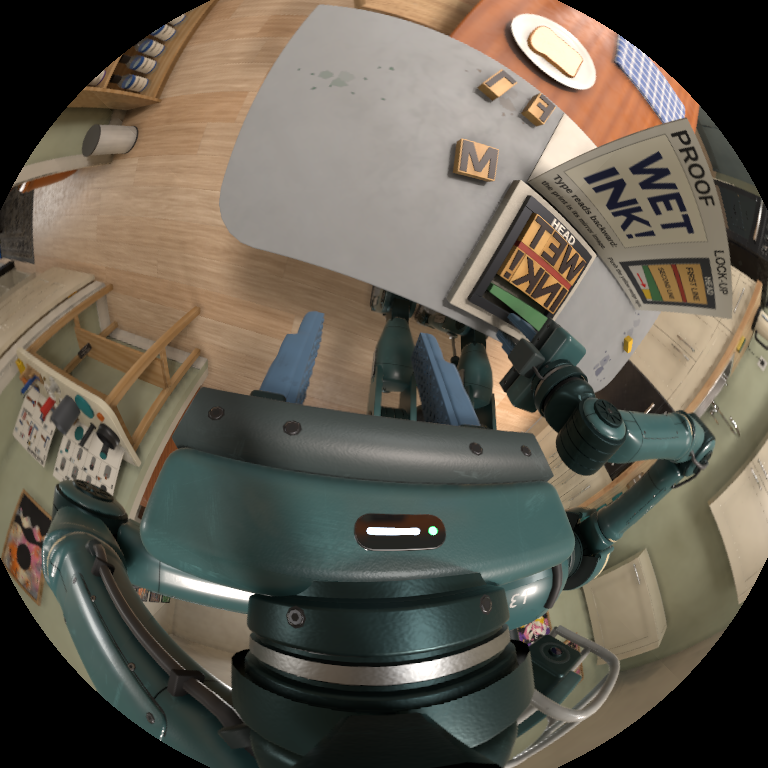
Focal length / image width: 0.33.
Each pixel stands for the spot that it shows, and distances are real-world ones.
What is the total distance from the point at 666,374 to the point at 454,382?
1.880 metres

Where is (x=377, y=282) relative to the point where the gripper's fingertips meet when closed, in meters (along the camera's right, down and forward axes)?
(-0.001, -0.120, 0.201)

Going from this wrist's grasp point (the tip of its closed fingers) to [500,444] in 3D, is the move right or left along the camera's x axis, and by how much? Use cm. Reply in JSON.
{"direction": "right", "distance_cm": 4.5}

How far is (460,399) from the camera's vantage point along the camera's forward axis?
10.6cm

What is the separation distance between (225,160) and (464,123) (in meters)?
1.167

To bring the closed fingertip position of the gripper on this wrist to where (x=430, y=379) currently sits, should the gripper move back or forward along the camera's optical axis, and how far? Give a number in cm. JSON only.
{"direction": "back", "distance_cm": 2.8}

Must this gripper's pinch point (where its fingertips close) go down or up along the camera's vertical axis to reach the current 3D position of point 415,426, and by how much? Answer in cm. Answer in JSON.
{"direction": "down", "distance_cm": 4.0}

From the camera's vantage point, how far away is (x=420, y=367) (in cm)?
13.9

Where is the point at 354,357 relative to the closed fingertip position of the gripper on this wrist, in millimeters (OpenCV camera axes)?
(-160, -123, 1286)

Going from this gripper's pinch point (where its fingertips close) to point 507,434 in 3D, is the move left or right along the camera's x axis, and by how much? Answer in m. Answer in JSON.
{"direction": "right", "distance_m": 0.050}

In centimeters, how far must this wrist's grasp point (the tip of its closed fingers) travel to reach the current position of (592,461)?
22.2

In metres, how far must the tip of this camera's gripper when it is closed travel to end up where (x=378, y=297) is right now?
0.760

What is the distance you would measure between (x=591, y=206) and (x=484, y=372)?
534 mm

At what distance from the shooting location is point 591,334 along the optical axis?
41.8 centimetres

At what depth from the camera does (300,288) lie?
1.149 meters

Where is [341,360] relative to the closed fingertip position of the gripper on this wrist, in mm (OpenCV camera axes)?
(-236, -107, 1294)

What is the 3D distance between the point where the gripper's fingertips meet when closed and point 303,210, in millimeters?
258

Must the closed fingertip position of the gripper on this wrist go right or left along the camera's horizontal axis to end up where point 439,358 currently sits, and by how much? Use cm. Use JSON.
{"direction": "right", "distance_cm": 3.7}

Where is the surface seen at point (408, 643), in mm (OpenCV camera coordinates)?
(4, 37, 23)

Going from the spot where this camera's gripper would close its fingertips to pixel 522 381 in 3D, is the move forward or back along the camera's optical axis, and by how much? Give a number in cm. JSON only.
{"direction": "forward", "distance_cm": 12.4}
